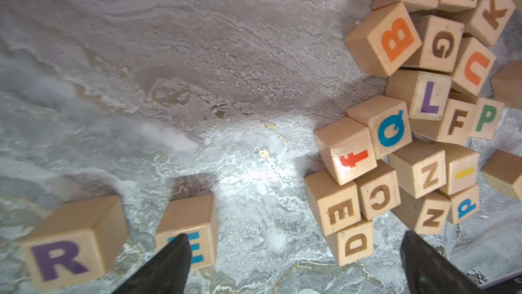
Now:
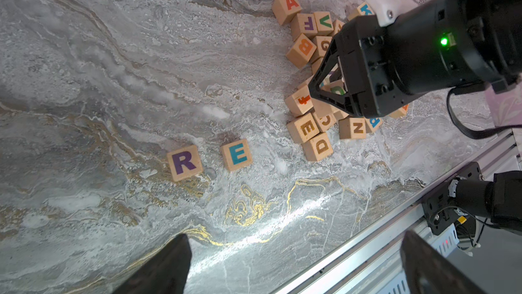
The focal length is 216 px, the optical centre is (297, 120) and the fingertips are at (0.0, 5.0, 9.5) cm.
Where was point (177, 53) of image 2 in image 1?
out of view
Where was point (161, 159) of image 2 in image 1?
[45, 211]
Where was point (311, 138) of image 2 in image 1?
[342, 229]
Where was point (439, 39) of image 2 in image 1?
out of view
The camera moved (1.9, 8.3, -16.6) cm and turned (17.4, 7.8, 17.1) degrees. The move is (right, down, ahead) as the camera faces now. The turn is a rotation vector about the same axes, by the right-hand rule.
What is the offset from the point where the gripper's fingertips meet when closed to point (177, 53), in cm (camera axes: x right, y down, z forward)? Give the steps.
Same point in image 1: out of view, so can't triangulate
Depth by eye ≈ 26.6 cm
Right of the camera ≈ -14.7 cm
Down from the camera ≈ -7.7 cm
From the fingertips = (right, down, depth) - fingertips = (-14.7, -7.7, 26.6) - (0.0, 5.0, 9.5) = (-14.7, -12.7, 17.1) cm
Between the fingers? no
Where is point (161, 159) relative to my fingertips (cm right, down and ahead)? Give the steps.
Same point in image 1: (45, 211)
Lens distortion: small
With the camera's turn undone = (45, 211) rotated by (-17.4, -7.8, -17.1) degrees = (-70, 469)
Disparity in y = 469 - 159 = 310 px
Pixels from centre = 469 - 120 = 349 px
Depth = (focal length * move down - pixels from centre * move ahead) / disparity = (216 * 8.3 - 349 * (-16.6)) / 310 = (1792.8 - (-5793.4)) / 310 = 7586.2 / 310 = 24.5 cm
Right of the camera ≈ -15.4 cm
Down from the camera ≈ 4.2 cm
From the fingertips = (right, down, depth) - fingertips = (-15.4, 4.2, 24.5) - (0.0, 5.0, 9.5) = (-15.4, -0.8, 15.0) cm
Between the fingers? no
